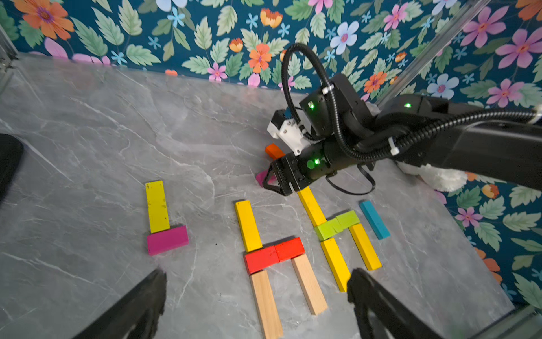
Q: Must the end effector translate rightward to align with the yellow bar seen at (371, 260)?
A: yep
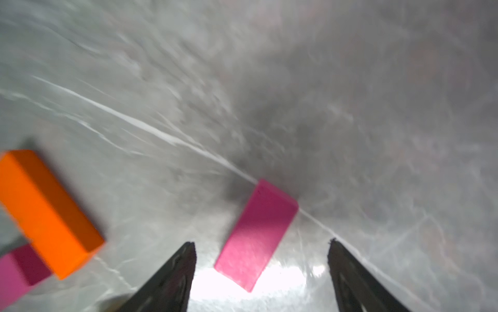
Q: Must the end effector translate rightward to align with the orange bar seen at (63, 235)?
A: nope
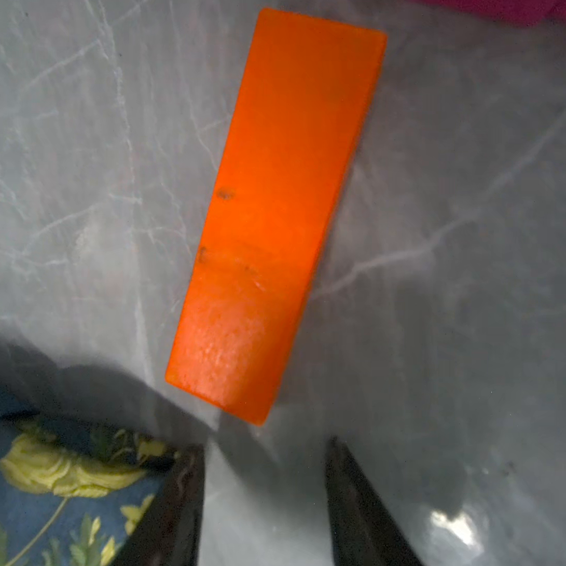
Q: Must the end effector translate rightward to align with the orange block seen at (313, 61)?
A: yep
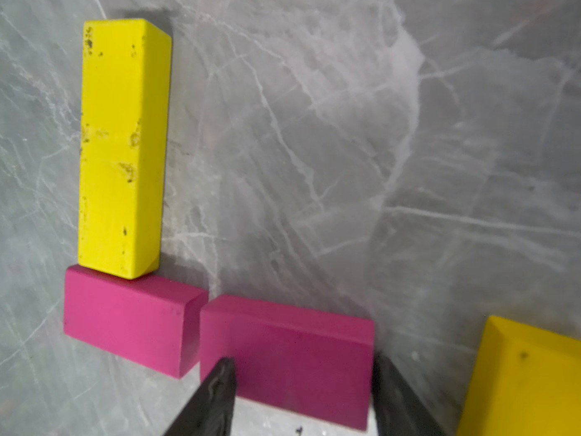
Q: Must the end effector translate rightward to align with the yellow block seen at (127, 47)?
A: nope
